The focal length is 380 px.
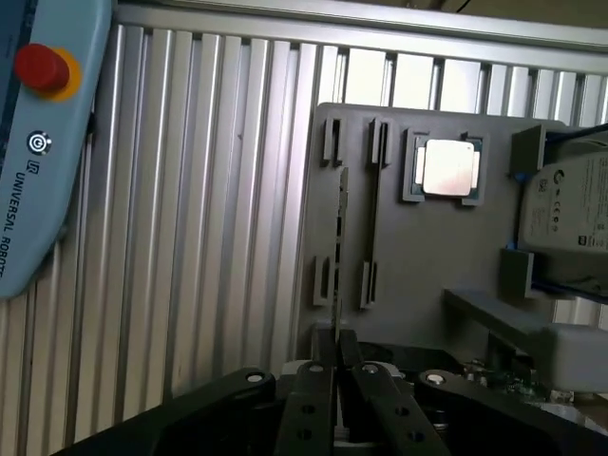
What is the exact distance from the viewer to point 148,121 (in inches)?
12.06

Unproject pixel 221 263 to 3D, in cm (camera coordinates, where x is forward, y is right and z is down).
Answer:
(31.0, -6.7, 2.6)

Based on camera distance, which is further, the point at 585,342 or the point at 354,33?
the point at 354,33

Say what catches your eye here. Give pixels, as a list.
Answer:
- ram (336,332)

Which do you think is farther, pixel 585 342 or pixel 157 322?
pixel 157 322

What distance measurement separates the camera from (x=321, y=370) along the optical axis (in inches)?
4.33

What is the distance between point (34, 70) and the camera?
243 millimetres

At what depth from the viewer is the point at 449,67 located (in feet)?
1.00

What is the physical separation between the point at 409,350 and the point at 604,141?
0.18m

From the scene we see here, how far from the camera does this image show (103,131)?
12.03 inches

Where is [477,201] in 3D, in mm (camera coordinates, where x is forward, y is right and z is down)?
(293, 137, -24)

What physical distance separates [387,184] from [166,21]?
0.734 feet

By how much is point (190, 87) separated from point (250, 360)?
9.15 inches

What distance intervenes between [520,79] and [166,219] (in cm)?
31.6

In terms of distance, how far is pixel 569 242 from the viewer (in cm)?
24.5

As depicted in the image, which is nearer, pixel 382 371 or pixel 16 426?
pixel 382 371

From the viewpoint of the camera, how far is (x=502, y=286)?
0.989ft

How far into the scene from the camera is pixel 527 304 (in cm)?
31.0
